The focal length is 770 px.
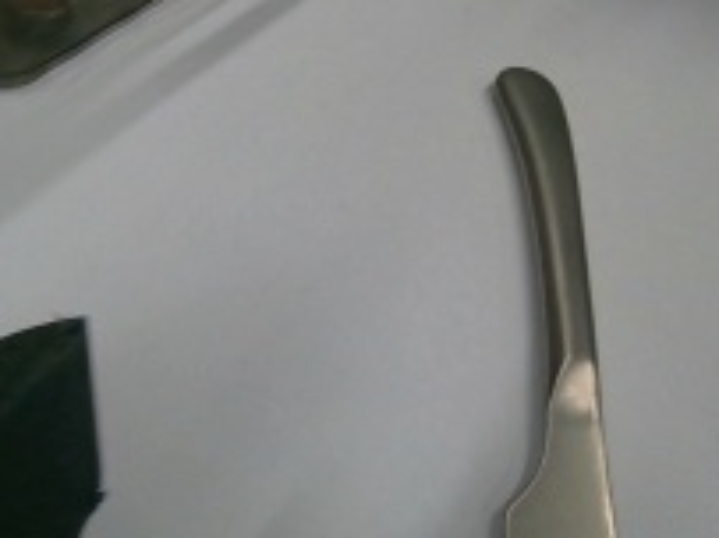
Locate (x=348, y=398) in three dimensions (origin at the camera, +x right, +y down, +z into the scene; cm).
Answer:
(-0.2, 2.7, 15.6)

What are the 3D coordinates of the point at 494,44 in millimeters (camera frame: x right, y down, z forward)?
(43, -71, 249)

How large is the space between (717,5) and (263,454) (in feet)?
0.80

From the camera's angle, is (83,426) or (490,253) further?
(490,253)

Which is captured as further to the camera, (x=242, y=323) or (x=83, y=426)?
(x=242, y=323)

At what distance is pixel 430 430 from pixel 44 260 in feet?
0.30

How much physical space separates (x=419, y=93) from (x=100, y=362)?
0.12m

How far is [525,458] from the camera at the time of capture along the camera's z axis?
15.3cm

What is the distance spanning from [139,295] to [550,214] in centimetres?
10.2

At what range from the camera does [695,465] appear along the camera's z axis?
15.7cm

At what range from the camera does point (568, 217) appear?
0.20 metres

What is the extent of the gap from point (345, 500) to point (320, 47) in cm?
14.5

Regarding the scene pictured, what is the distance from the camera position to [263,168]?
7.80 inches

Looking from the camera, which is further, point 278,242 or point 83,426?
point 278,242

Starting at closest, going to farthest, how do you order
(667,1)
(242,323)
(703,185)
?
(242,323)
(703,185)
(667,1)

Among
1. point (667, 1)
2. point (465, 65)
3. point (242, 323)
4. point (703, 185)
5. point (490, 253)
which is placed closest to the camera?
point (242, 323)

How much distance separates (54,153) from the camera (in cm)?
19.1

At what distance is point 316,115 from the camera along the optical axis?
21.4 centimetres

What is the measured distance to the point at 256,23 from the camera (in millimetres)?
239

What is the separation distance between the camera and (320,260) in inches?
7.08

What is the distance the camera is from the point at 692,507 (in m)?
0.15

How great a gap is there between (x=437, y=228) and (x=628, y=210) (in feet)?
0.18

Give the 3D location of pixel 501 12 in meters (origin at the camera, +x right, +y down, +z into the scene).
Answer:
(0.047, -0.086, 0.262)
